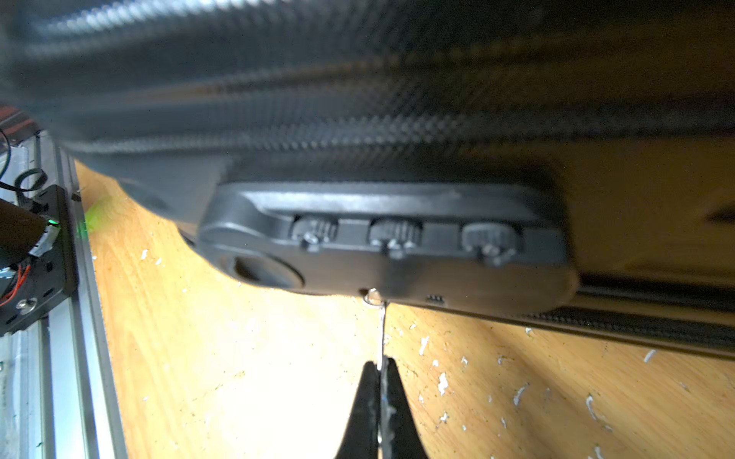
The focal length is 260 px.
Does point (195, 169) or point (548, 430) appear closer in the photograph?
point (195, 169)

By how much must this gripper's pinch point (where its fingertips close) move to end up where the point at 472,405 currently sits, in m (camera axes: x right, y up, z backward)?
(0.064, -0.051, -0.063)

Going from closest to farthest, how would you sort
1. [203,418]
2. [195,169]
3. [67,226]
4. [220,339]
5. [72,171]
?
[195,169], [203,418], [220,339], [67,226], [72,171]

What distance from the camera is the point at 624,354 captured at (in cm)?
15.6

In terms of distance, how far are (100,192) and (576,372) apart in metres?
0.538

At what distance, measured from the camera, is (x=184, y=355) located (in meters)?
0.213

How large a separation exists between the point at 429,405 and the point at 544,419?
0.065m

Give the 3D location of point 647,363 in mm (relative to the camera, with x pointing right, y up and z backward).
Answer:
(166, -75, -152)

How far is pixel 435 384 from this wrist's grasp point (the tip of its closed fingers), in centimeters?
9.5

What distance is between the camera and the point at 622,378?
0.496ft

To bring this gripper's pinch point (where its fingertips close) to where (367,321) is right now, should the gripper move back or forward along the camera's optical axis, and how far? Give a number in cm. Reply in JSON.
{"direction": "forward", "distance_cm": 9.9}

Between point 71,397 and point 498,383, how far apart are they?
337 millimetres

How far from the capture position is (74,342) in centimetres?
24.0

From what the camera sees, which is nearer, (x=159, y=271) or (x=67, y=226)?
(x=159, y=271)

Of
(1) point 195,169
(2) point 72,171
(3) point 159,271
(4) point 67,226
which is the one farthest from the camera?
(2) point 72,171

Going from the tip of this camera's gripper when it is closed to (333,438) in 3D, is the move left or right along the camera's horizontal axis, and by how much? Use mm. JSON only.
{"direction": "left", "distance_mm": 23}

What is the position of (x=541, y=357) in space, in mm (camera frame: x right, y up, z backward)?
(110, -77, -163)

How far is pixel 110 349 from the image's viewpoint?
23.0 cm

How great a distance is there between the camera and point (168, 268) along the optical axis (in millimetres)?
262

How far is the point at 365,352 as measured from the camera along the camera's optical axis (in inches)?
7.27

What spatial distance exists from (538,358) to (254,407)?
0.194m

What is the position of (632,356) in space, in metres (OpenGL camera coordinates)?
(0.160, -0.072, -0.155)

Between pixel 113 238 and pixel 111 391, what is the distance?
16.7 cm

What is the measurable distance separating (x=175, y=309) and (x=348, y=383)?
177 millimetres

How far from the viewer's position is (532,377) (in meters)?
0.160

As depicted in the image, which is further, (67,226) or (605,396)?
(67,226)

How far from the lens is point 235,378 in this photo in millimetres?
196
